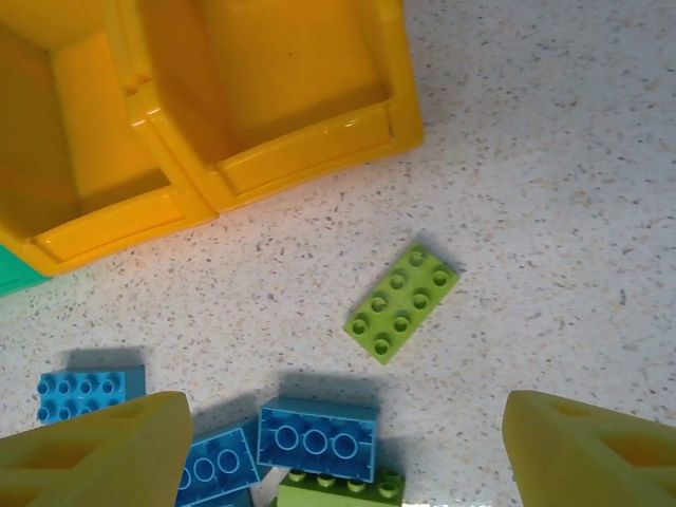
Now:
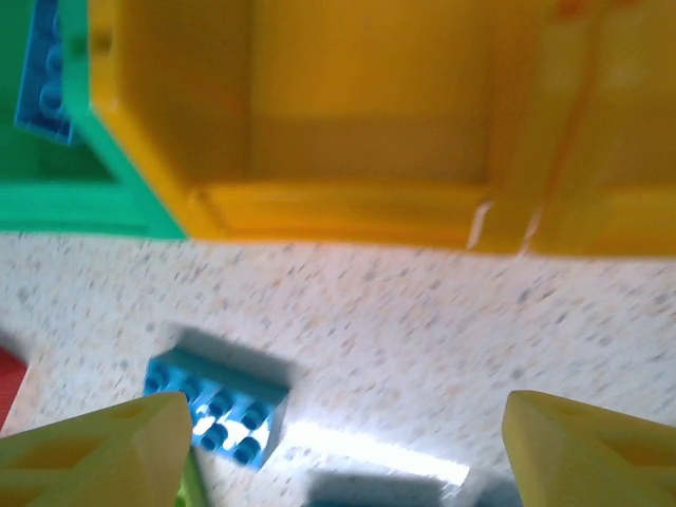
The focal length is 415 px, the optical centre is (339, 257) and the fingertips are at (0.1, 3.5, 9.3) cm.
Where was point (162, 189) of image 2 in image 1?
[8, 245]
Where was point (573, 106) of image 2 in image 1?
[150, 129]
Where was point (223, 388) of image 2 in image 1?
[89, 374]
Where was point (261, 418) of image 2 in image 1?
[117, 383]
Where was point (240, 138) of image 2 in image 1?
[70, 211]
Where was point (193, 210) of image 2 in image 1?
[30, 253]
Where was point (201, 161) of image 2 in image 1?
[33, 222]
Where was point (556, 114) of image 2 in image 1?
[149, 136]
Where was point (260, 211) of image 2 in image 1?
[72, 241]
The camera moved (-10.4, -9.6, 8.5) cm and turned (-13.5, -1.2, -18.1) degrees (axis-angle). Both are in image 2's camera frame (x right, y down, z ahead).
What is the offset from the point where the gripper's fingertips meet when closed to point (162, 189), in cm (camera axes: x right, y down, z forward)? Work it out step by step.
Match in image 1: (8, 245)
Lens distortion: small
Without the rotation = (8, 245) rotated by (13.5, 1.2, 18.1) degrees = (37, 39)
Shift in y = 39 - 189 = -150 px
Pixels from centre = 39 - 257 = -218 px
Depth = (focal length * move down - pixels from centre * move ahead) / shift = (415 * (-9.6) - (-218) * 8.5) / (-150) = (-3984 - (-1853)) / (-150) = -2131 / (-150) = 14.2 cm
Right of the camera = (x - centre x) * depth / focal length = (162 - 339) * 14.2 / 415 = -6.1 cm
Down from the camera = (y - centre y) * depth / focal length = (189 - 257) * 14.2 / 415 = -2.3 cm
Offset = (right, down, depth) - fingertips = (-6.1, -2.3, 14.2) - (0.1, 3.5, 9.3) = (-6.2, -5.8, 4.9) cm
Between the fingers? no
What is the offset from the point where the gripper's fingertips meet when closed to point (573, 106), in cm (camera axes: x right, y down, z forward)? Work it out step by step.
Match in image 1: (150, 129)
Lens distortion: small
Without the rotation = (150, 129) rotated by (13.5, 1.2, 18.1) degrees = (208, -46)
Shift in x = 208 - 573 = -365 px
Pixels from centre = 208 - 339 = -131 px
Depth = (focal length * move right - pixels from centre * move ahead) / shift = (415 * (-10.4) - (-131) * 8.5) / (-365) = (-4316 - (-1113.5)) / (-365) = -3202.5 / (-365) = 8.8 cm
Right of the camera = (x - centre x) * depth / focal length = (573 - 339) * 8.8 / 415 = 5.0 cm
Down from the camera = (y - centre y) * depth / focal length = (106 - 257) * 8.8 / 415 = -3.2 cm
Offset = (right, down, depth) - fingertips = (5.0, -3.2, 8.8) - (0.1, 3.5, 9.3) = (4.9, -6.7, -0.5) cm
Between the fingers? no
